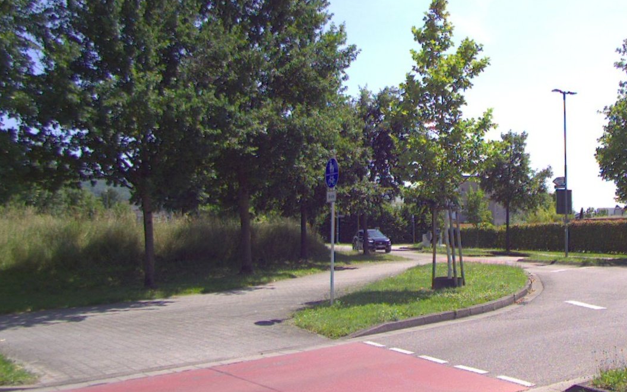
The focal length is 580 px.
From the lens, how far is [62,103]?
1476 cm

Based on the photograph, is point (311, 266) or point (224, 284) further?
point (311, 266)

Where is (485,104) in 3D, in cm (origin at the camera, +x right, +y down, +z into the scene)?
(424, -216, 1405)

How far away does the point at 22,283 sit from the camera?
18292 millimetres

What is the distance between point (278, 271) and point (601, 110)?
68.9ft

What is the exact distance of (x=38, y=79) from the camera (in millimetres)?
17225

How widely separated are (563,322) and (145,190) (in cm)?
1348

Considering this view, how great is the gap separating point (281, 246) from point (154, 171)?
1174 cm

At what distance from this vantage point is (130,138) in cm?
1683

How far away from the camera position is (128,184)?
694 inches

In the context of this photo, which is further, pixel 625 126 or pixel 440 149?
pixel 625 126

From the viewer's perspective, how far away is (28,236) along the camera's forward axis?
2146 cm

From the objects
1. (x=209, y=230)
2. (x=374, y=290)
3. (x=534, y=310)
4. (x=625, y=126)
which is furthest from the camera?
(x=625, y=126)

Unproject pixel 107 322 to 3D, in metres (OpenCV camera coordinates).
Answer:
(-3.72, 2.23, 11.21)

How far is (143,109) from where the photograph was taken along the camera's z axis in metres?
14.3

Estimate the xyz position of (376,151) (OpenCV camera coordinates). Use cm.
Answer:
(353, -238, 3232)

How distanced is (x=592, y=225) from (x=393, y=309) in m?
37.3

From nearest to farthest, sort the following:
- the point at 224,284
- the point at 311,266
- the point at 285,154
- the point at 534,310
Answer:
the point at 534,310 < the point at 224,284 < the point at 285,154 < the point at 311,266

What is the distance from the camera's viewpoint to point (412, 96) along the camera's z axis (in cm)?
1454

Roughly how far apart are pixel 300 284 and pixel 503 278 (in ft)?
18.3

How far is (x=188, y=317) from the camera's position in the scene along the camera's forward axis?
36.5 feet

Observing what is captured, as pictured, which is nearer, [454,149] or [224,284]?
[454,149]

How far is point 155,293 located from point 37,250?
6.53 m
